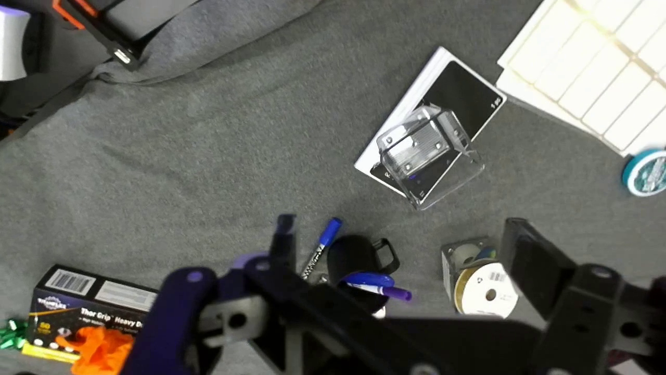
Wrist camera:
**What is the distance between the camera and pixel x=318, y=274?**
About 638 mm from the camera.

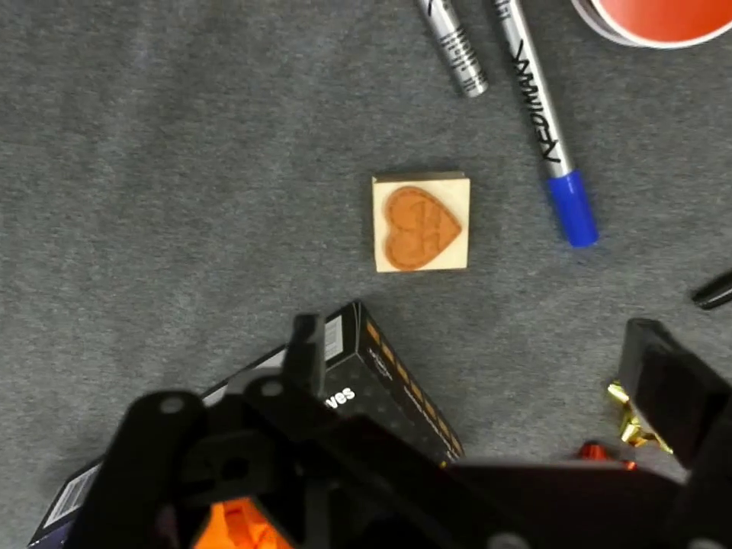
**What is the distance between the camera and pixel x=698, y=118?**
About 308 mm from the camera.

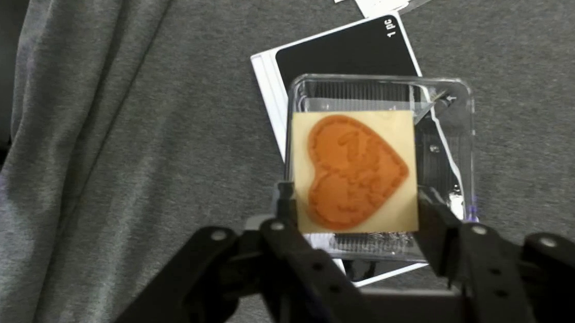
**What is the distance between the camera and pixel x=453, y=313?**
About 88 mm from the camera.

